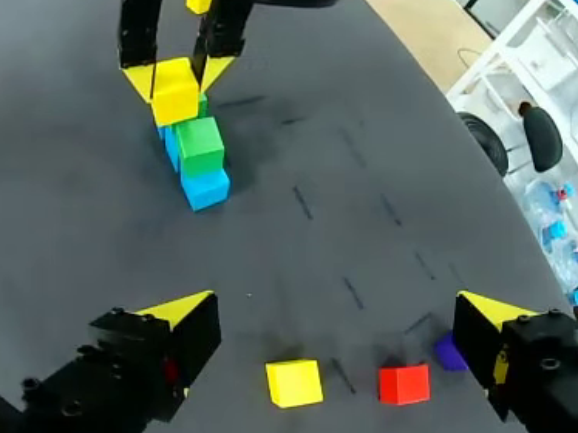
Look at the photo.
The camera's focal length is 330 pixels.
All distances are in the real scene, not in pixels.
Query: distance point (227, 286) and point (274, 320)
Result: About 1.7 inches apart.
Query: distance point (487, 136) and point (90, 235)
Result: About 49.6 inches apart.
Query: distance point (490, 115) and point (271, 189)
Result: About 57.1 inches apart.
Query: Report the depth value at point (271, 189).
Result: The camera is 11.3 inches from point (271, 189).
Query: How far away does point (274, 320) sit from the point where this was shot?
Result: About 9.6 inches.
